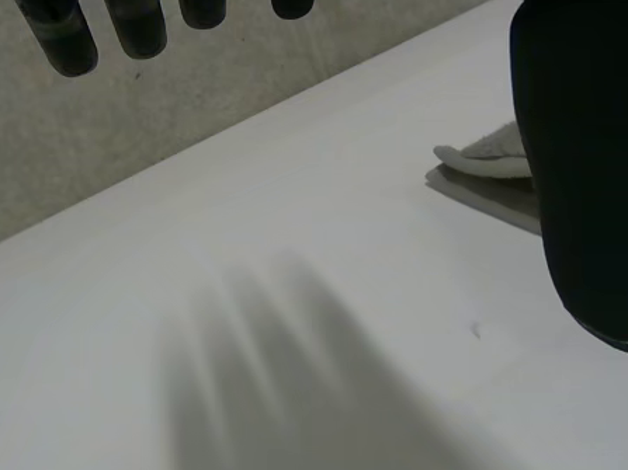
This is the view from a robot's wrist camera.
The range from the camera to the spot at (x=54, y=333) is 370mm.
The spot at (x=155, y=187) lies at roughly 580mm from the camera.
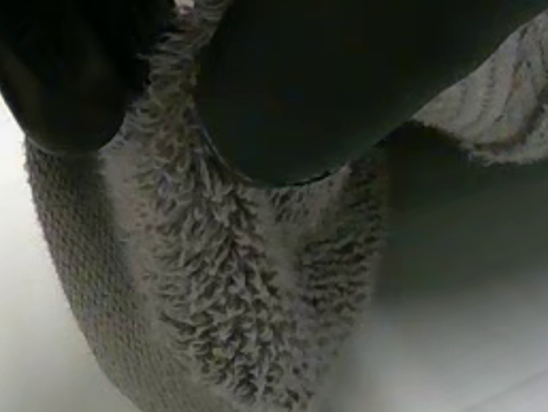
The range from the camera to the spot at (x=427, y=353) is 185mm.
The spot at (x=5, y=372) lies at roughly 217mm from the camera.
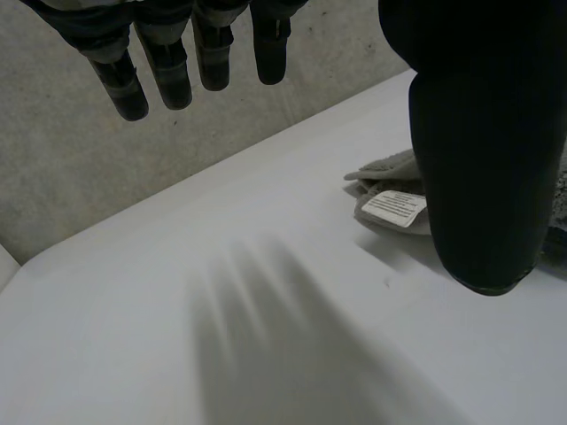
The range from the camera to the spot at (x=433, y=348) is 167mm.
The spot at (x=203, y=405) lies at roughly 192mm from the camera.
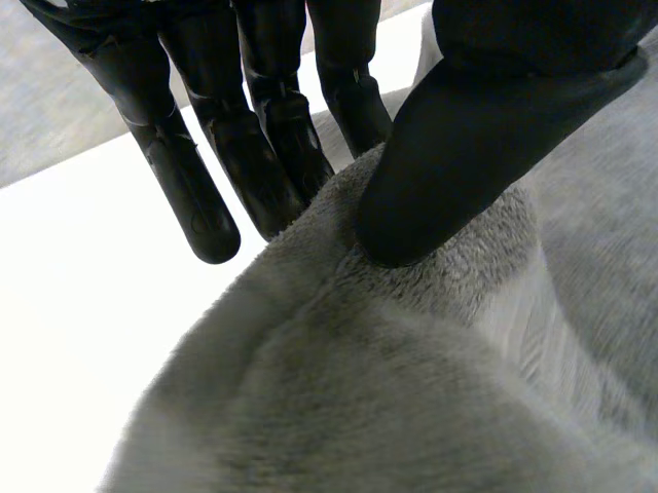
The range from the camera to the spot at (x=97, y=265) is 353mm.
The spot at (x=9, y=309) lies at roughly 330mm from the camera.
